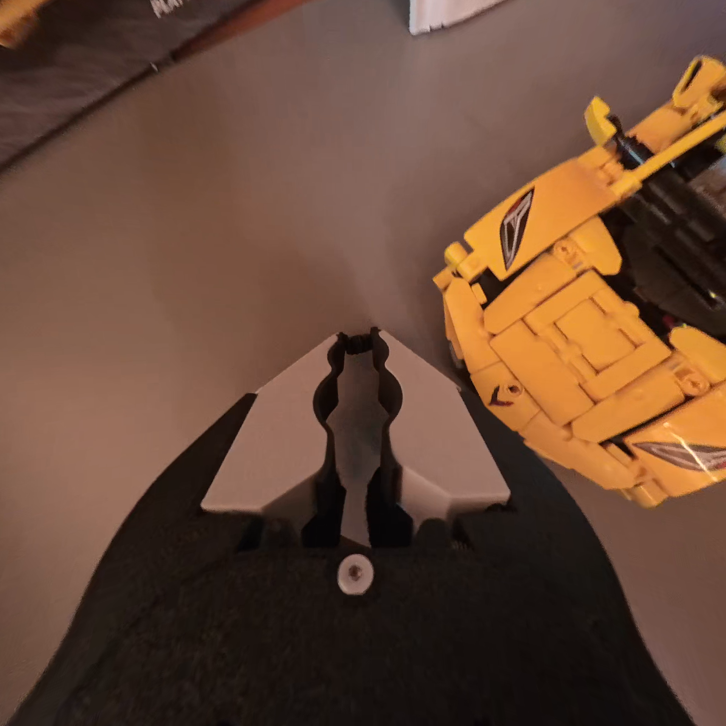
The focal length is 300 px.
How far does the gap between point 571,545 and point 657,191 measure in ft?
0.47

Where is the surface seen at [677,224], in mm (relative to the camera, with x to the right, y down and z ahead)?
(121, -54, 118)

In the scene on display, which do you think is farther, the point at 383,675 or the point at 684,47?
the point at 684,47

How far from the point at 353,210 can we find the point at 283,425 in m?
0.14

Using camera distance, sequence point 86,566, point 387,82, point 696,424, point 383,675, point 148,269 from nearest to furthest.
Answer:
point 383,675 < point 696,424 < point 86,566 < point 148,269 < point 387,82

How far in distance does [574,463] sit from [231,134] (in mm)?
253

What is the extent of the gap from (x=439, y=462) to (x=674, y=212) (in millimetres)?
141

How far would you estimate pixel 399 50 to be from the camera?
20.3 centimetres

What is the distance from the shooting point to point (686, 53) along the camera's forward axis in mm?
197

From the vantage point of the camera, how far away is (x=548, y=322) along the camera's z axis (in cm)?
11.5

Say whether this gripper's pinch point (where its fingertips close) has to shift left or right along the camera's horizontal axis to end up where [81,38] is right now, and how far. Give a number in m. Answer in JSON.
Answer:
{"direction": "left", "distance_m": 0.156}

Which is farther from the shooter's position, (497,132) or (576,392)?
(497,132)

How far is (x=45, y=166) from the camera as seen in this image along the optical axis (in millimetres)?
187

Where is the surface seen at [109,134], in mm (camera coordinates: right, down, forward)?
(-159, -144, 192)

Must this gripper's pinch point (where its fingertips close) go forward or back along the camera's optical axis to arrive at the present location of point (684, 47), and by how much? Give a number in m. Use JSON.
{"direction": "forward", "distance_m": 0.046}

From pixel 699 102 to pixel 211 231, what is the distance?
234 mm

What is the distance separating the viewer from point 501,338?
0.387 ft

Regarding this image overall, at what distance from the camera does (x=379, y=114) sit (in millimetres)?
192

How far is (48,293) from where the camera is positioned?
16.8cm

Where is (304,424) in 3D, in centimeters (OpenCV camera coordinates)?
(-1.6, 1.7, 8.3)

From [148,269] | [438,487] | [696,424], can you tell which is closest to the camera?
[438,487]

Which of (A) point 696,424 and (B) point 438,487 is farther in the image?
(A) point 696,424

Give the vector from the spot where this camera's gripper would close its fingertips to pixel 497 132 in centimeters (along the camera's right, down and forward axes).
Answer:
(8.3, -12.7, 3.5)

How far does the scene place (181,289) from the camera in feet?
0.55

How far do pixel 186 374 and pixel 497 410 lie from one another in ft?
0.49

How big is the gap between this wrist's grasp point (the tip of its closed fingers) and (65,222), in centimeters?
18.8

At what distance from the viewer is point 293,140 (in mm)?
189
